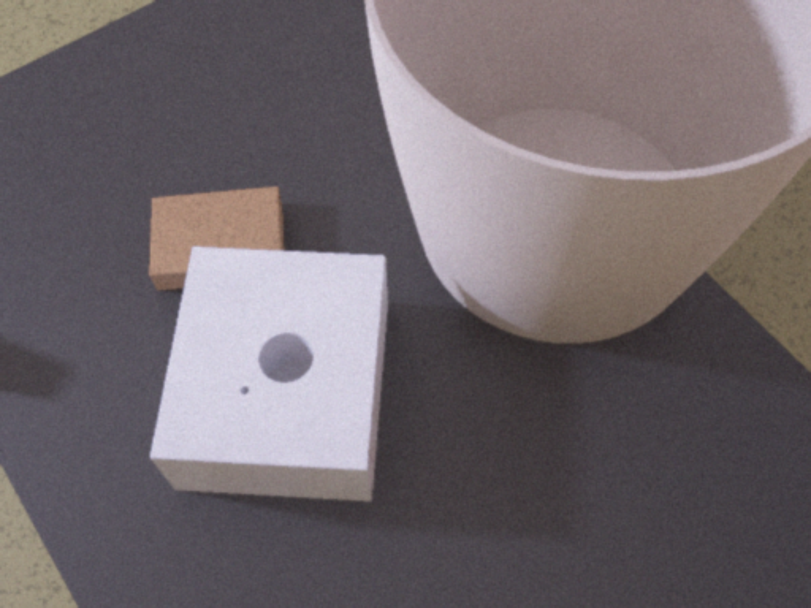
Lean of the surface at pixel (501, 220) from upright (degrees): 6°
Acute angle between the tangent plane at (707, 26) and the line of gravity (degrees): 8°
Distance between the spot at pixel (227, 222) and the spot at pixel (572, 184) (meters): 0.274 meters
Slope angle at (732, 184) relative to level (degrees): 87°
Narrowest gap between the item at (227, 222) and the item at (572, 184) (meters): 0.085 meters
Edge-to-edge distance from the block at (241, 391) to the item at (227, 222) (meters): 0.005 meters
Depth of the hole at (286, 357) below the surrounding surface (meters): 0.036 meters
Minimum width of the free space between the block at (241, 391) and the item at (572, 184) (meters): 0.027 meters
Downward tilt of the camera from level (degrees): 62°
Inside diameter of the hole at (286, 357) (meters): 0.030 meters
